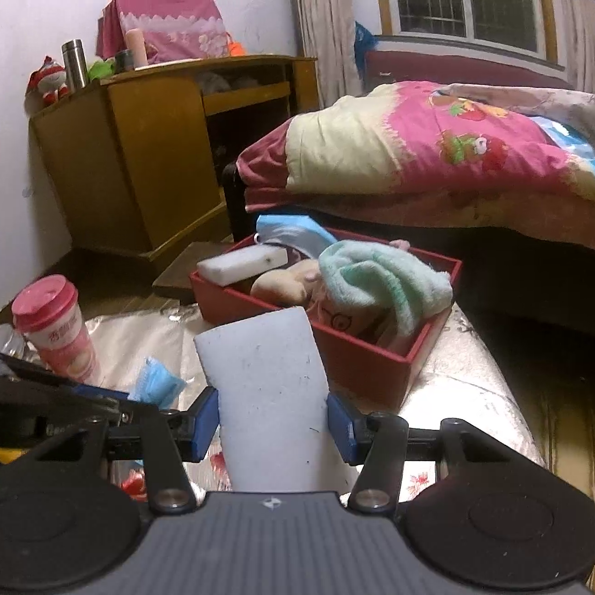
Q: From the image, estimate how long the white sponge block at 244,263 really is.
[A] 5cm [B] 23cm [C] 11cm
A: C
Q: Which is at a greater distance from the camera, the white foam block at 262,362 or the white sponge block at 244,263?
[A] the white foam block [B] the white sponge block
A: B
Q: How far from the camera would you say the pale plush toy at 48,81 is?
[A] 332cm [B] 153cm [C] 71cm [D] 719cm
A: C
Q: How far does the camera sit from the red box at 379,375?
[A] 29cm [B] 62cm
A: A
